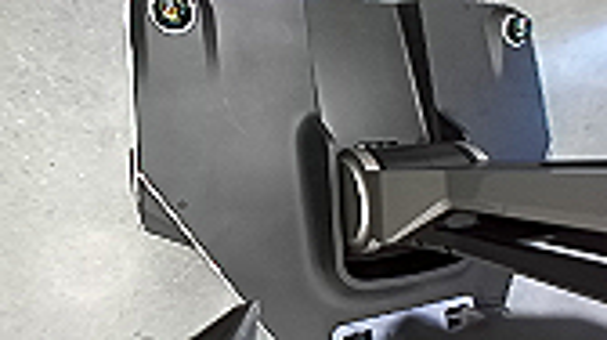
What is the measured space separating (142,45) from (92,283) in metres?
0.515

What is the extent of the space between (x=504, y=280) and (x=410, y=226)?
1.015ft

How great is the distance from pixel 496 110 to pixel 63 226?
0.819 meters

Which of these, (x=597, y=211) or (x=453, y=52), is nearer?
(x=597, y=211)

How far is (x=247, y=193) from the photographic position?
400mm

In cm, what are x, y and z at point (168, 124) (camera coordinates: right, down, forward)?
(-16.1, -5.4, 39.1)

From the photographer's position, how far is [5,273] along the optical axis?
0.614 m

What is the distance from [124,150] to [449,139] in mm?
597

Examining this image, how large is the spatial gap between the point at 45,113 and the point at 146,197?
16.11 inches

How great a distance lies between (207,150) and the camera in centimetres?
39.8

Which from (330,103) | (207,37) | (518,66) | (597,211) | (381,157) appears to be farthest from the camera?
(518,66)

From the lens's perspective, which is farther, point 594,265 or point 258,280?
point 258,280

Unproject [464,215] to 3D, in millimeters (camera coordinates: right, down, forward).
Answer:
(145, 41, 295)

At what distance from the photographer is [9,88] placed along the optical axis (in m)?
0.601

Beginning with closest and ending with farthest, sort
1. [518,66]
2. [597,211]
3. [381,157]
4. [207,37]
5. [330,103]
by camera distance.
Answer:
[597,211], [381,157], [207,37], [330,103], [518,66]

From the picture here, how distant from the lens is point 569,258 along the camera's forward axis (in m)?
0.197

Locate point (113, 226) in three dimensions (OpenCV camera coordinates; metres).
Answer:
(-0.381, 0.113, 0.659)

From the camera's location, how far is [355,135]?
486 millimetres

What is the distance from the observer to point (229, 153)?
40.3 centimetres

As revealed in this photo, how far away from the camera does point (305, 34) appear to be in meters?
0.451

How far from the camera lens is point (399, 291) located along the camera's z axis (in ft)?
1.447

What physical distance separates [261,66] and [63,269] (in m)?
0.571

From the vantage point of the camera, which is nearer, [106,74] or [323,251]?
[323,251]
